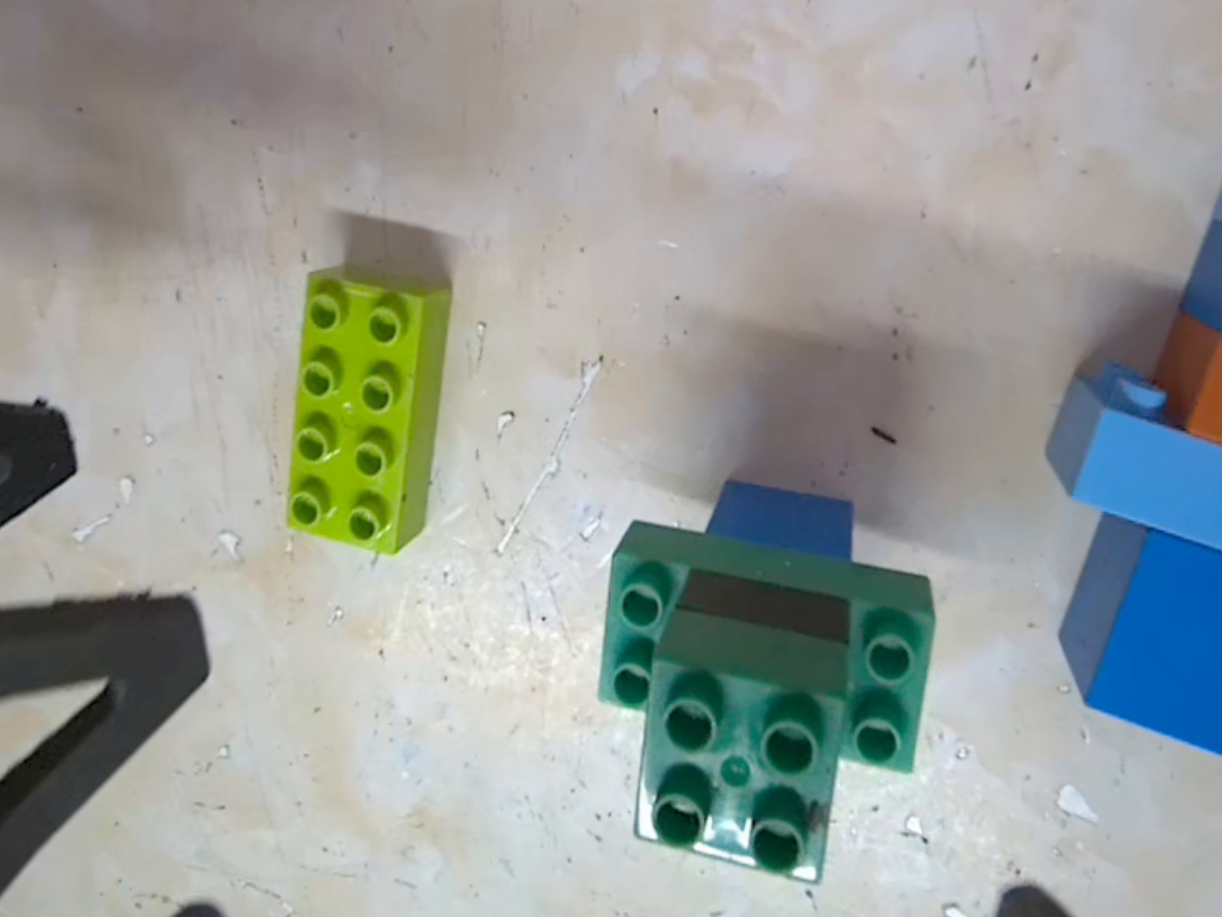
Camera-to-lime lego brick located at <374, 329> range in inches? No need to be exact.
10 inches.

Planning a pinch grasp: is the lime lego brick located at <374, 329> narrower than the 2.9 inches finger gap? Yes or no?
Yes

